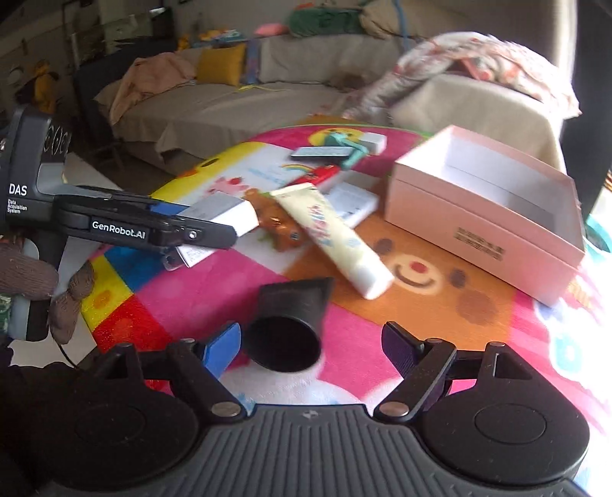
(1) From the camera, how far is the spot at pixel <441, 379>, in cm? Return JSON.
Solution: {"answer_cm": 7.0}
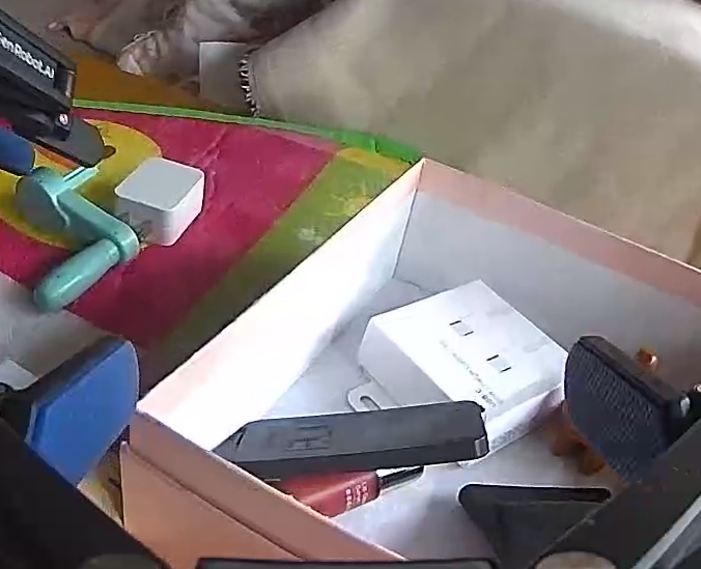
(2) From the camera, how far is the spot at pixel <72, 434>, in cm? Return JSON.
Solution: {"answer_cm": 10.3}
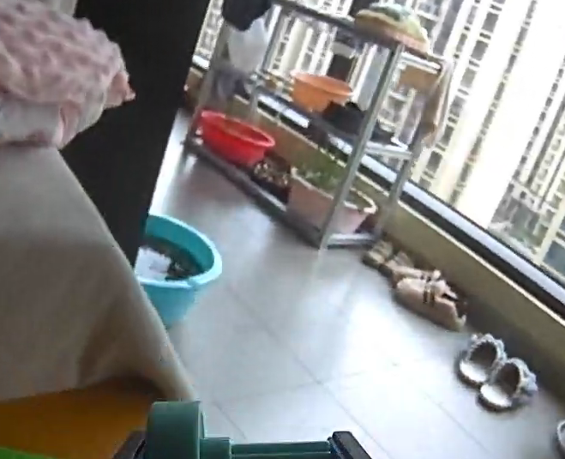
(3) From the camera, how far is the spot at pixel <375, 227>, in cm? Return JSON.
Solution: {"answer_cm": 238.7}
